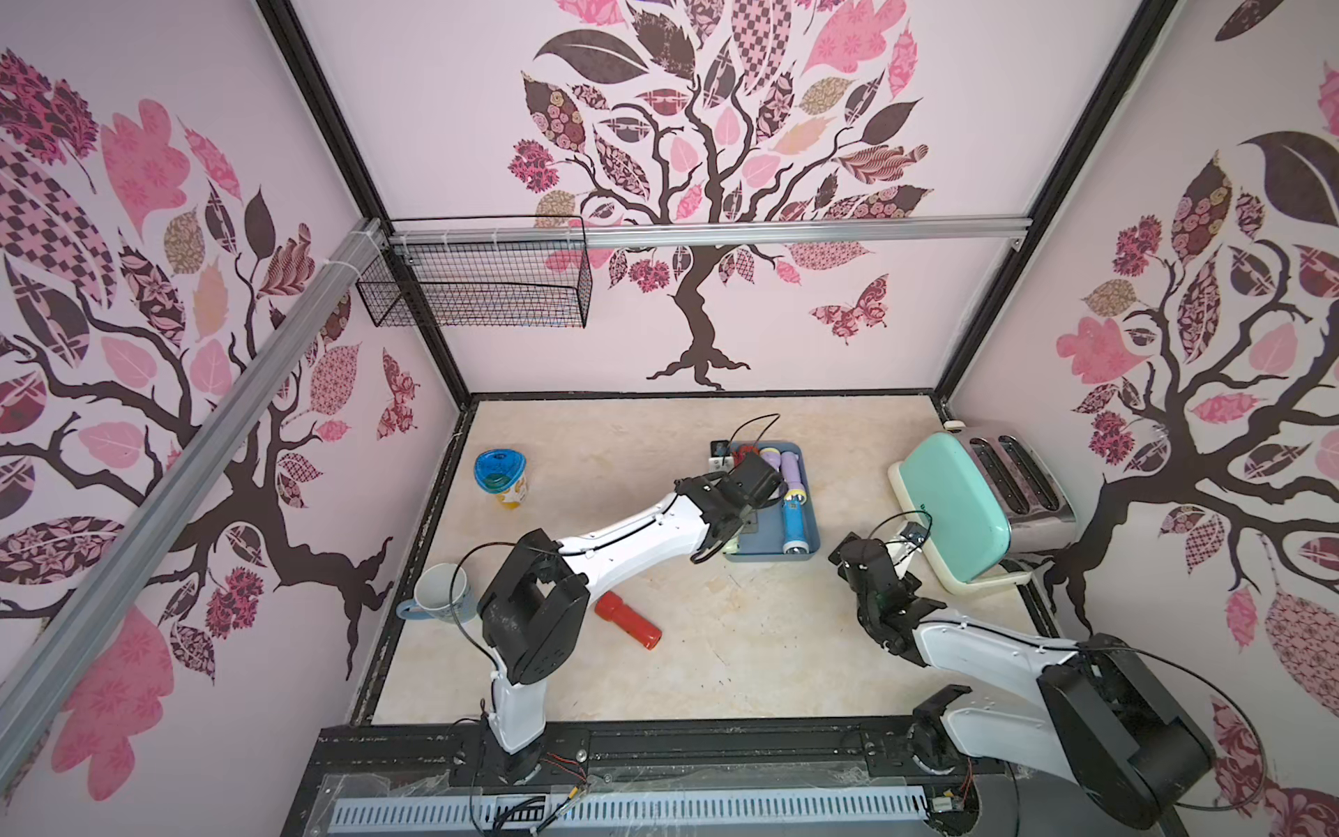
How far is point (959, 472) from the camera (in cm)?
85.8
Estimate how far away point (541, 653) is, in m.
0.478
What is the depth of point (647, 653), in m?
0.843
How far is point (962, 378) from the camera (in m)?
1.212
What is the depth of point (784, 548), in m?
0.942
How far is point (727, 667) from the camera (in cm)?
83.6
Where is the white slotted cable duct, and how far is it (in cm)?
(898, 798), 72.0 cm
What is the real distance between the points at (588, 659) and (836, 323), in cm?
87.3
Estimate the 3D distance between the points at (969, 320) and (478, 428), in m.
1.152
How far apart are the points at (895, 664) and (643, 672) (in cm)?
41.7
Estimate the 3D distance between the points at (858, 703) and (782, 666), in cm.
12.7
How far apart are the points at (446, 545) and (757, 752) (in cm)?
67.0
